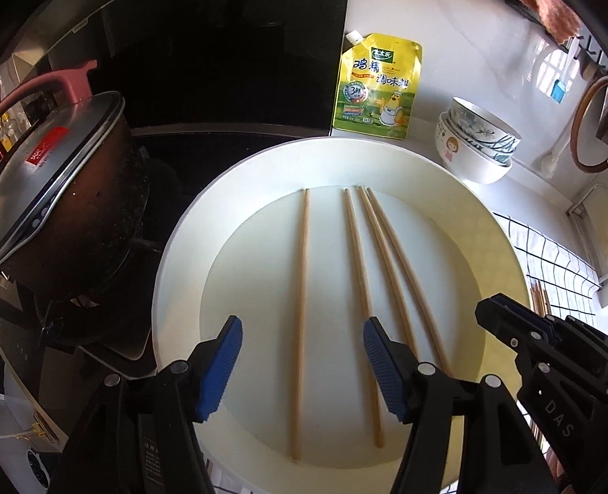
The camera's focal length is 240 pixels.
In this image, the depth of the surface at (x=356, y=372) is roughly 15.7 cm.
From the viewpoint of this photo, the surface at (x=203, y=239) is 17.6 cm away.
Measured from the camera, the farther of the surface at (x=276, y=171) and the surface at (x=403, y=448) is the surface at (x=276, y=171).
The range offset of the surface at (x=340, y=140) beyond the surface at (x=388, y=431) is 7.3 cm.
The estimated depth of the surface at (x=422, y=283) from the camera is 19.8 cm.
